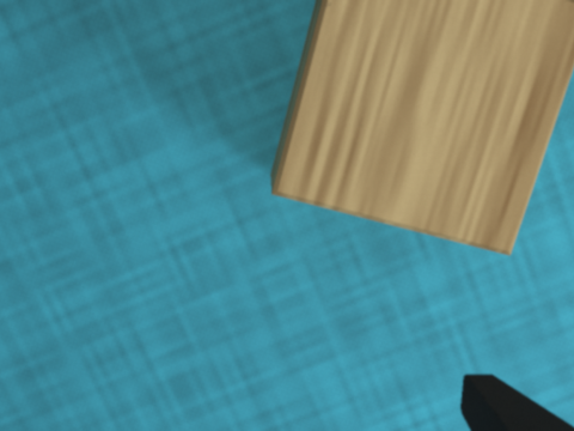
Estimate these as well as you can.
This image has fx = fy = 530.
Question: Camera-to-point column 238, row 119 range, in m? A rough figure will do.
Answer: The depth is 0.17 m.

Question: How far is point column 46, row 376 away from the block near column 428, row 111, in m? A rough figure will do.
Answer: About 0.15 m, straight-line.

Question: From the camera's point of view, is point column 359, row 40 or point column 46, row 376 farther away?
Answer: I'd go with point column 46, row 376.

